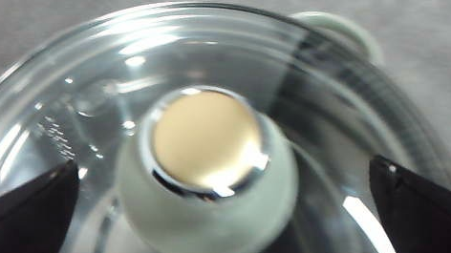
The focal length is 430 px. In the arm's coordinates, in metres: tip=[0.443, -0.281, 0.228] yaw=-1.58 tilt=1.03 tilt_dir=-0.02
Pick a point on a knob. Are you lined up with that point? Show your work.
Knob: pixel (208, 175)
Going straight down, the gripper lands at: (224, 205)
Offset right in the image ~ -0.005 m
Offset up in the image ~ 0.010 m
Image right, in the arm's axes = (cos(yaw), sin(yaw)) = (cos(-1.58), sin(-1.58)) = (-0.009, -1.000)
Image up, in the arm's axes = (-sin(yaw), cos(yaw)) = (1.000, -0.009)
Move = offset right * image right + offset up * image up = -0.005 * (-0.009, -1.000) + 0.010 * (1.000, -0.009) = (0.010, 0.005) m
New position = tip + move = (0.443, -0.281) + (0.010, 0.005) = (0.453, -0.276) m
Length of the move = sqrt(0.010**2 + 0.005**2) = 0.011 m
Lined up (within 0.02 m)? 0.011 < 0.02, so yes
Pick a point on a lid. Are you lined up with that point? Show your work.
Lid: pixel (85, 94)
Going straight down, the gripper lands at: (224, 205)
Offset right in the image ~ -0.078 m
Offset up in the image ~ 0.087 m
Image right, in the arm's axes = (cos(yaw), sin(yaw)) = (cos(-1.58), sin(-1.58)) = (-0.009, -1.000)
Image up, in the arm's axes = (-sin(yaw), cos(yaw)) = (1.000, -0.009)
Move = offset right * image right + offset up * image up = -0.078 * (-0.009, -1.000) + 0.087 * (1.000, -0.009) = (0.088, 0.077) m
New position = tip + move = (0.443, -0.281) + (0.088, 0.077) = (0.531, -0.204) m
Length of the move = sqrt(0.088**2 + 0.077**2) = 0.117 m
Lined up (within 0.02 m)? 0.117 >= 0.02, so no
